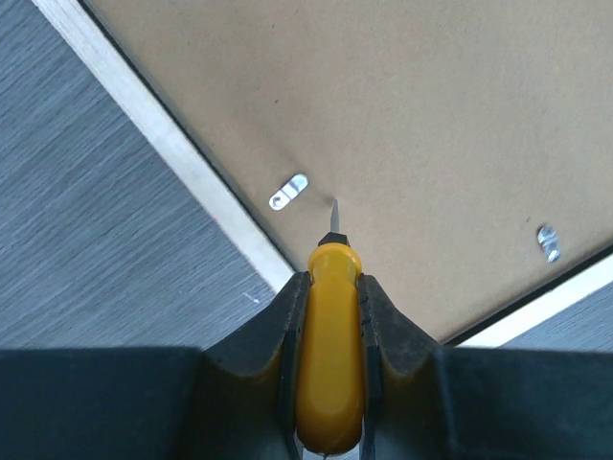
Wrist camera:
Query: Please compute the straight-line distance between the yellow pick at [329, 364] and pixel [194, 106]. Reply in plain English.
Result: About 15.1 cm, straight-line.
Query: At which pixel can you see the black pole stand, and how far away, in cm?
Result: I can't find the black pole stand in this picture.
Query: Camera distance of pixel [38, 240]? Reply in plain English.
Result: Looks like 23.6 cm.
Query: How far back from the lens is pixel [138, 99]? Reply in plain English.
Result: Roughly 19.3 cm.
